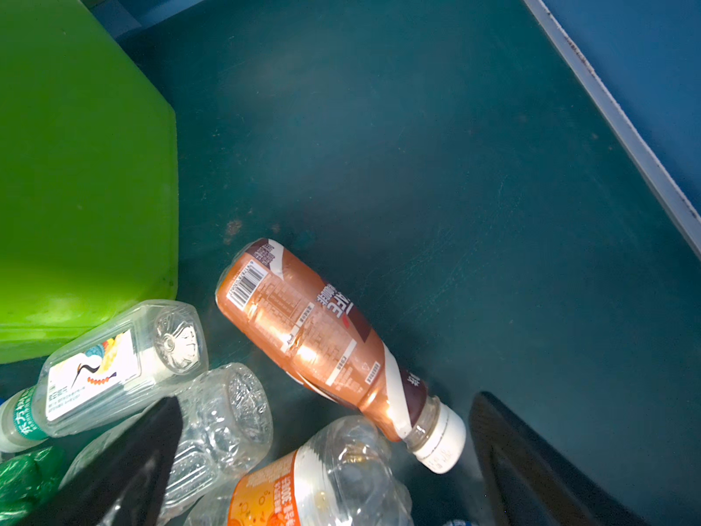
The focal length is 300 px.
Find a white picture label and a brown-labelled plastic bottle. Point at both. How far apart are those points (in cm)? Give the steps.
White picture label: at (108, 368), depth ≈ 18.5 cm
Brown-labelled plastic bottle: at (304, 332), depth ≈ 16.6 cm
Offset across the image ≈ 12.7 cm
Depth offset = 18.5 − 16.6 = 1.9 cm
Distance = √(offset across the image² + depth offset²) = √(12.7² + 1.9²) = 12.8 cm
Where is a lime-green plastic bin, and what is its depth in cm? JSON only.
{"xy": [30, 182], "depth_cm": 15.3}
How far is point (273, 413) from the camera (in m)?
0.213
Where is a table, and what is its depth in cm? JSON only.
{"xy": [440, 182], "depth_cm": 22.9}
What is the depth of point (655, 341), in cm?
17.2
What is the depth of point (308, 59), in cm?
29.6
